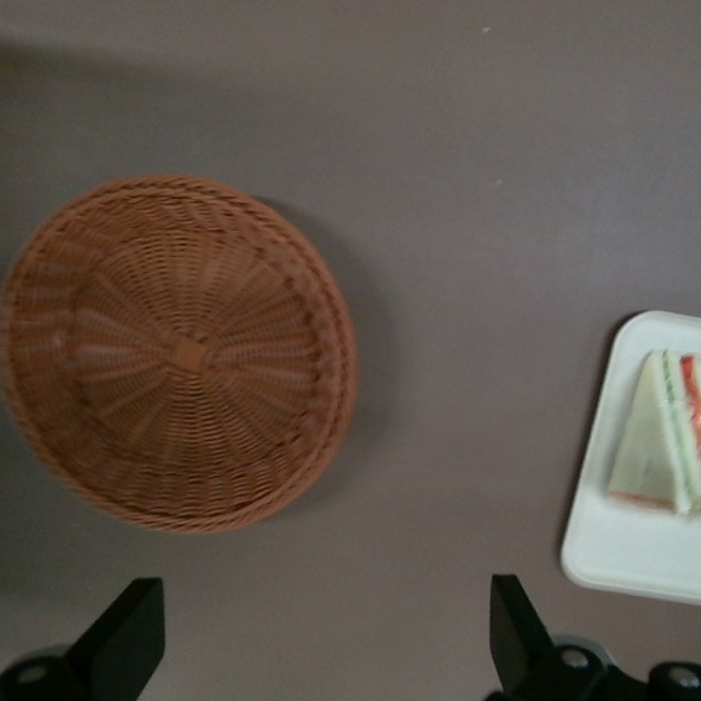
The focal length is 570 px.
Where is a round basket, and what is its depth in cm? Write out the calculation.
Position in the image: (175, 346)
Endpoints: (175, 177), (175, 530)
Size in pixels = 530 - 177 = 353 px
True size ≈ 28.9 cm
Depth = focal length · true size / size in pixels = 570 · 28.9 / 353 = 46.7 cm
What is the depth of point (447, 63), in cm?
46.0
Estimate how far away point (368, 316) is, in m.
0.499
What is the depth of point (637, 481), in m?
0.493
